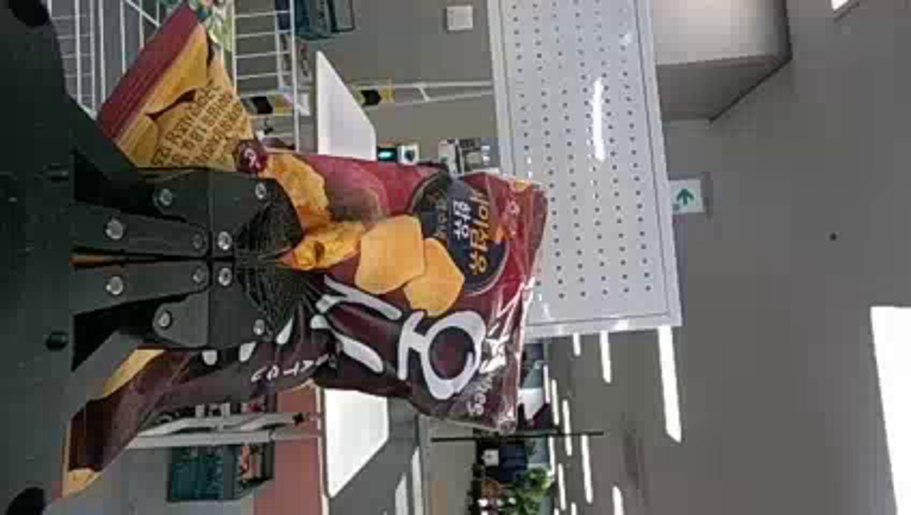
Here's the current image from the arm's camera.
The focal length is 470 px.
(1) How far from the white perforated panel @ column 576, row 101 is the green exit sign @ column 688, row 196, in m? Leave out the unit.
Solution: 2.891
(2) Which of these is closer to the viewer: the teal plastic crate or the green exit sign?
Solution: teal plastic crate
